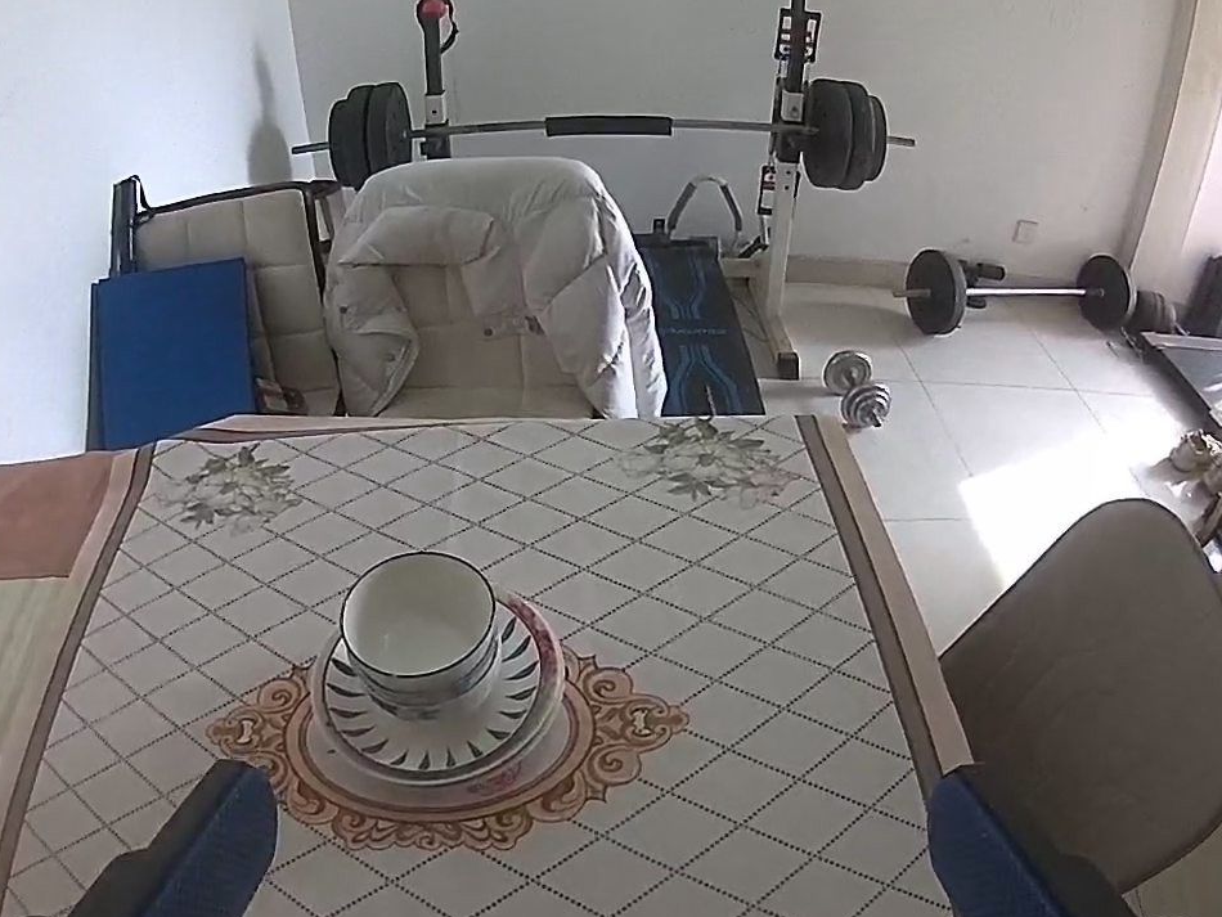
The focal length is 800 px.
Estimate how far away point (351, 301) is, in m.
1.32
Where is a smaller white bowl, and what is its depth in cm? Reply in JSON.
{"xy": [414, 617], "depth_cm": 57.5}
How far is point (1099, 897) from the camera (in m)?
0.08
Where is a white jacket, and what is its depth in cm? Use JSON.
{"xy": [537, 239], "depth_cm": 127.5}
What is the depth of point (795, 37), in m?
1.78
